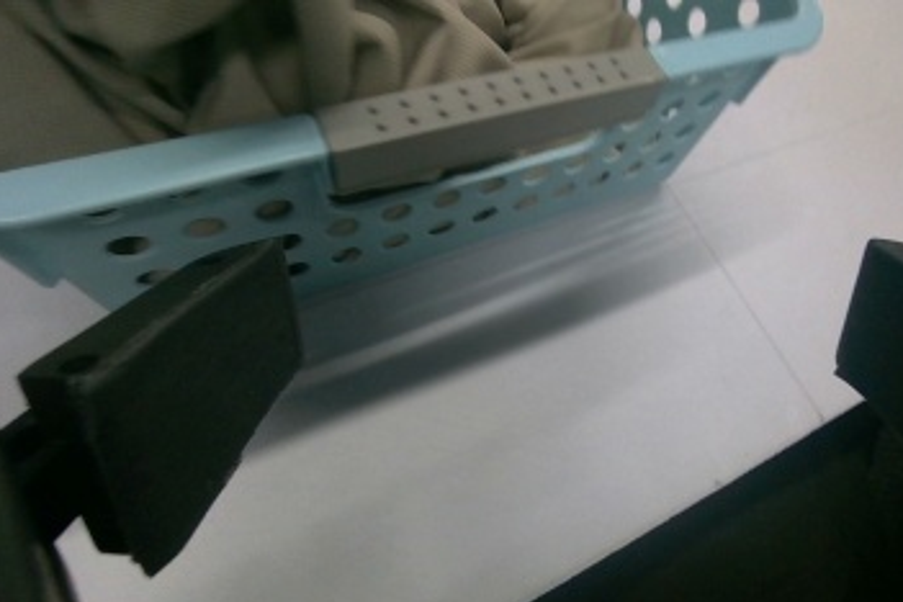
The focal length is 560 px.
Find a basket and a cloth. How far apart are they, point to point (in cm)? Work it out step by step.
Basket: pixel (70, 201), depth: about 8.8 cm
Cloth: pixel (114, 73), depth: about 10.5 cm
Gap in the image plane: about 2.8 cm
Depth gap = 10.5 - 8.8 = 1.7 cm
Straight-line distance = sqrt(gap in the image plane^2 + depth gap^2) = sqrt(2.8^2 + 1.7^2) = 3.3 cm
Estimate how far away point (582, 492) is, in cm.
16.6
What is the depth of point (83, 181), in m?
0.090
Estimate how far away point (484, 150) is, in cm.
12.2
